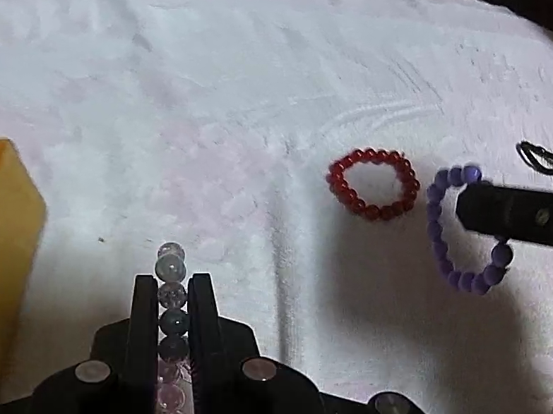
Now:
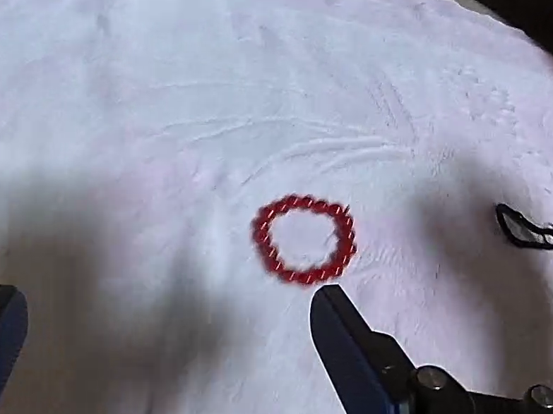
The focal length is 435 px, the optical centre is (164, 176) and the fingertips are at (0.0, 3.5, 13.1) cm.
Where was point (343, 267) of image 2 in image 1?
[413, 201]
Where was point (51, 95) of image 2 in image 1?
[108, 103]
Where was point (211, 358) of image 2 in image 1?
[326, 291]
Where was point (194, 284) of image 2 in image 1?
[292, 232]
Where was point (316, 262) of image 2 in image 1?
[389, 200]
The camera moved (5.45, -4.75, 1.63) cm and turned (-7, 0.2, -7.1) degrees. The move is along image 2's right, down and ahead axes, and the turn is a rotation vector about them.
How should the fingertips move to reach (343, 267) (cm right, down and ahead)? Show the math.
Same point in image 1: (413, 201)
Lens distortion: noticeable, but triangulation still works here
With the camera's turn undone = (413, 201) rotated by (7, -0.2, 7.1) degrees = (408, 178)
Parallax in y = 178 − 267 = -89 px
Pixels from centre = 178 − 176 = 2 px
Depth = (focal length × move down − pixels from centre × move ahead) ÷ parallax = (435 × (-4.75) − 2 × 1.63) ÷ (-89) = (-2066.25 − 3.26) ÷ (-89) = -2069.51 ÷ (-89) = 23.3 cm
Right of the camera ≈ 10.4 cm
Down from the camera ≈ 5.3 cm
From the fingertips = (right, down, depth) − fingertips = (10.4, 5.3, 23.3) − (0.0, 3.5, 13.1) = (10.4, 1.8, 10.2) cm
If I closed now, would that point be between the fingertips? no
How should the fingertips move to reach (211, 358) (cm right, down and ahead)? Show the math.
Same point in image 1: (326, 291)
Lens distortion: noticeable, but triangulation still works here
With the camera's turn undone = (326, 291) rotated by (7, -0.2, 7.1) degrees = (308, 254)
Parallax in y = 254 − 358 = -104 px
Pixels from centre = 254 − 176 = 78 px
Depth = (focal length × move down − pixels from centre × move ahead) ÷ parallax = (435 × (-4.75) − 78 × 1.63) ÷ (-104) = (-2066.25 − 127.14) ÷ (-104) = -2193.39 ÷ (-104) = 21.1 cm
Right of the camera ≈ 2.4 cm
Down from the camera ≈ 9.5 cm
From the fingertips = (right, down, depth) − fingertips = (2.4, 9.5, 21.1) − (0.0, 3.5, 13.1) = (2.4, 6.0, 8.0) cm
If I closed now, would that point be between the fingertips? no
